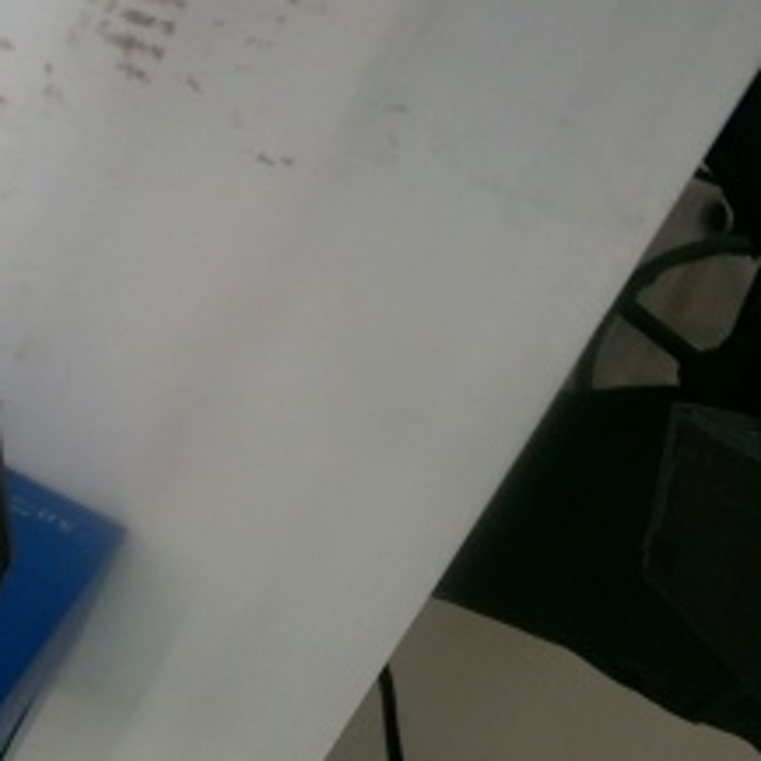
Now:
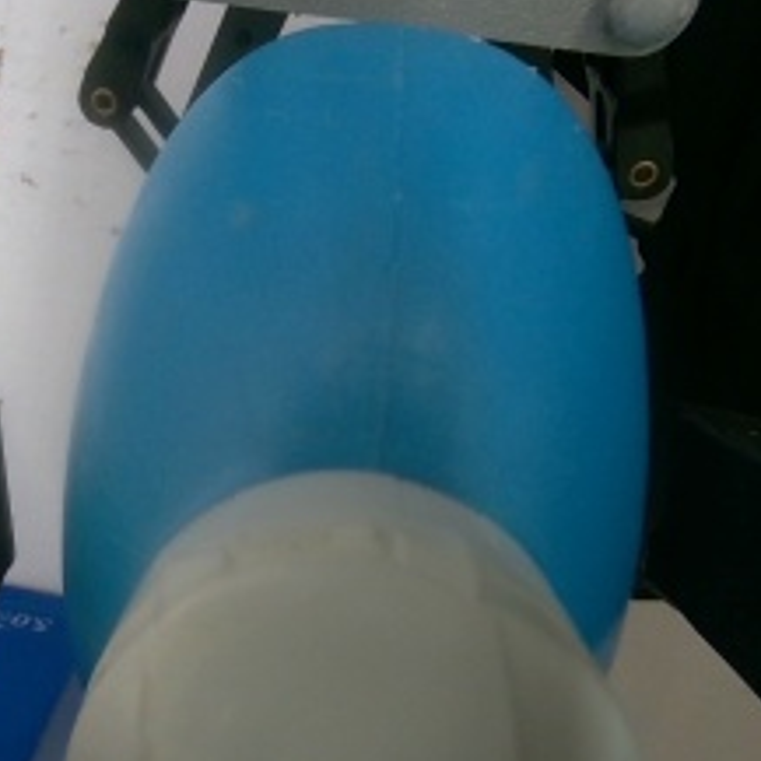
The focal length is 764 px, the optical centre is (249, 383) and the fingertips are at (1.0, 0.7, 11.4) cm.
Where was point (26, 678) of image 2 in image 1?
[51, 565]
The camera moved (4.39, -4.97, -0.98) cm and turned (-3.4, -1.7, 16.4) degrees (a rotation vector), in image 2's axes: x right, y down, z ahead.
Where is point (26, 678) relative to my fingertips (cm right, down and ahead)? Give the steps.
Match in image 1: (51, 565)
Lens distortion: small
Corrected for the turn = (51, 565) rotated by (3.4, 1.7, -16.4) degrees = (129, 561)
Shift in y = 561 − 678 = -117 px
Pixels from centre = 561 − 383 = 178 px
Depth = (focal length × move down − pixels from centre × move ahead) ÷ shift = (764 × (-4.97) − 178 × (-0.98)) ÷ (-117) = (-3797.08 − (-174.44)) ÷ (-117) = -3622.64 ÷ (-117) = 31.0 cm
Right of the camera = (x − centre x) × depth ÷ focal length = (26 − 249) × 31.0 ÷ 764 = -9.0 cm
Down from the camera = (y − centre y) × depth ÷ focal length = (678 − 383) × 31.0 ÷ 764 = 12.0 cm
Offset = (right, down, depth) − fingertips = (-9.0, 12.0, 31.0) − (1.0, 0.7, 11.4) = (-10.0, 11.3, 19.6) cm
Between the fingers? no
